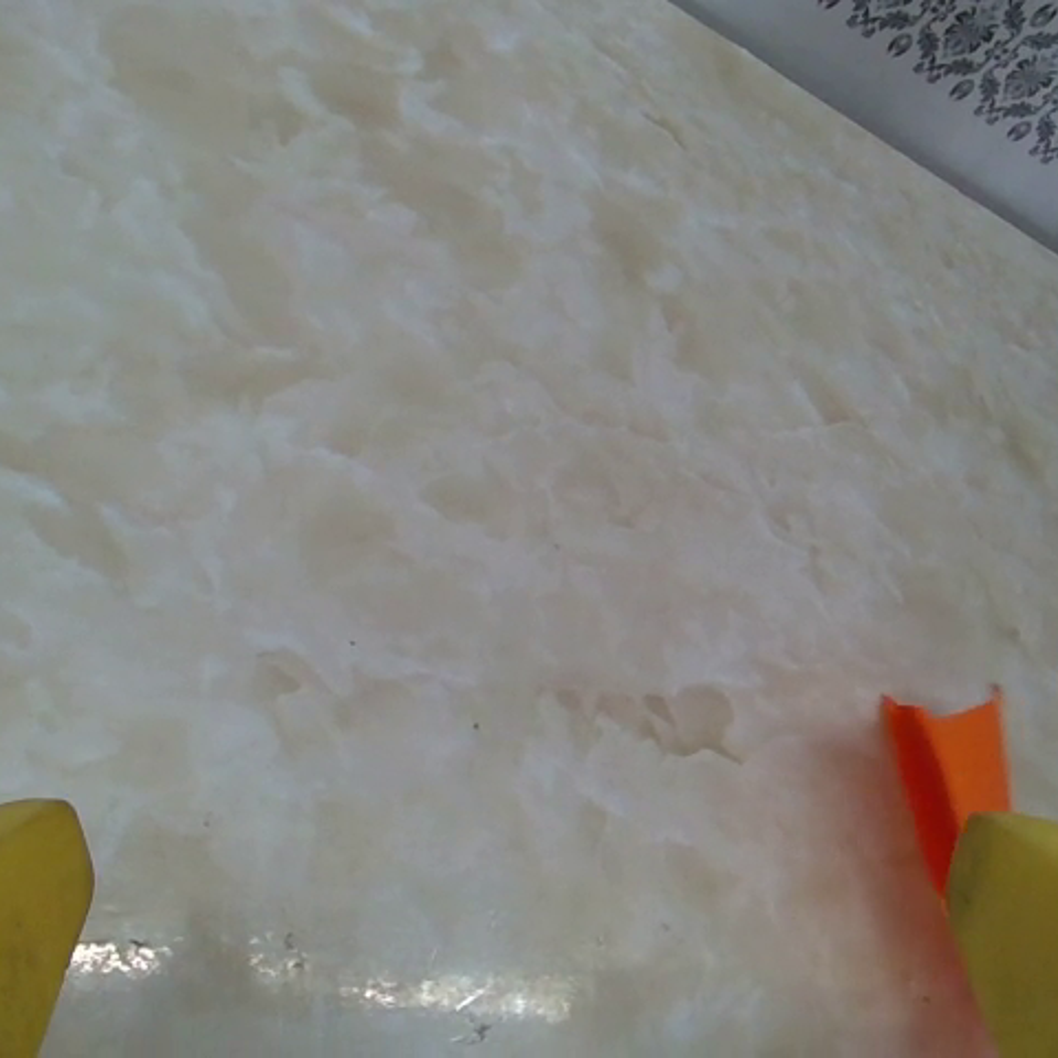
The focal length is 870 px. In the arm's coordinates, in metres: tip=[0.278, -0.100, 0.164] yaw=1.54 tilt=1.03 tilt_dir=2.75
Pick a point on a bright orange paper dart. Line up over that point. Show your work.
Bright orange paper dart: pixel (951, 754)
Going straight down, the gripper lands at: (199, 921)
Error right in the picture ≈ 0.273 m
Error up in the picture ≈ 0.069 m
Picture right, in the arm's axes = (cos(yaw), sin(yaw)) = (cos(1.54), sin(1.54)) = (0.031, 1.000)
Picture up, in the arm's axes = (-sin(yaw), cos(yaw)) = (-1.000, 0.031)
Move = error right · picture right + error up · picture up = 0.273 · (0.031, 1.000) + 0.069 · (-1.000, 0.031) = (-0.061, 0.275) m
New position = tip + move = (0.278, -0.100) + (-0.061, 0.275) = (0.217, 0.175) m
Distance to move = √((-0.061)² + 0.275²) = 0.282 m
Already lined up (within 0.02 m)? 0.282 ≥ 0.02, so no
